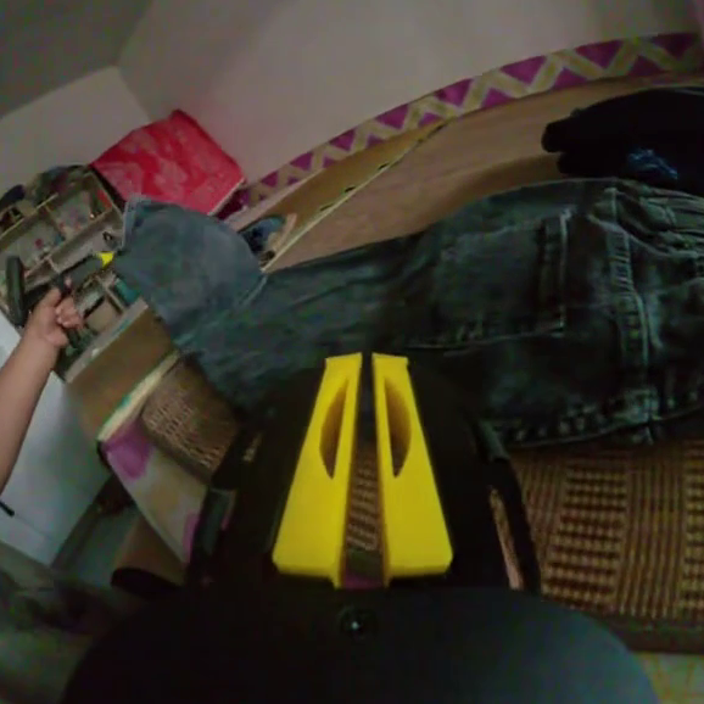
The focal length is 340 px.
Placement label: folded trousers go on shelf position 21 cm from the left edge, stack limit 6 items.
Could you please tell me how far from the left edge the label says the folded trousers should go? The label says the folded trousers should go 21 cm from the left edge.
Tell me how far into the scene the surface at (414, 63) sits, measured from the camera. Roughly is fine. It's 1563 millimeters away.
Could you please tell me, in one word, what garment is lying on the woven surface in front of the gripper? Jeans
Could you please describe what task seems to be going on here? Someone appears to be handling or folding a pair of trousers using hand-held grippers.
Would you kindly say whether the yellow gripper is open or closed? Slightly open
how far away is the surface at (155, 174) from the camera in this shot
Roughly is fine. It's roughly 2366 millimeters from the lens.
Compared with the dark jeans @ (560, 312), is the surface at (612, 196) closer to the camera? Nope.
